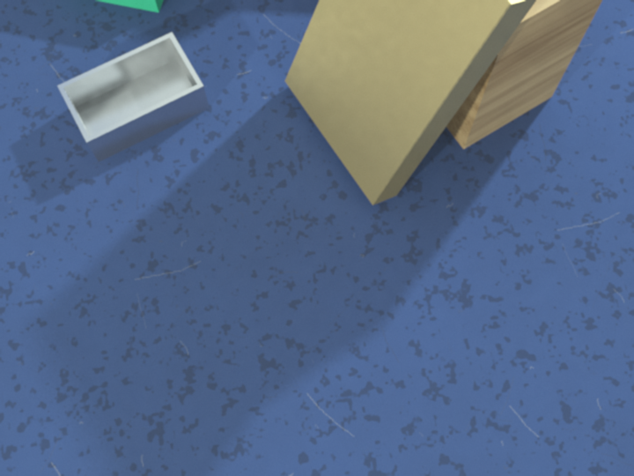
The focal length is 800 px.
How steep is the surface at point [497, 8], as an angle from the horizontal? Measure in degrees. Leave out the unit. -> 67
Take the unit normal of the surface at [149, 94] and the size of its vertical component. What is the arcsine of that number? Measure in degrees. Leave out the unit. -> 90
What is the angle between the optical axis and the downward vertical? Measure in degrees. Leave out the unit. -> 20
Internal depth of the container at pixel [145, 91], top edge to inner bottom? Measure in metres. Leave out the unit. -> 0.021
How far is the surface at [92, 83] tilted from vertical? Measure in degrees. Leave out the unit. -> 0
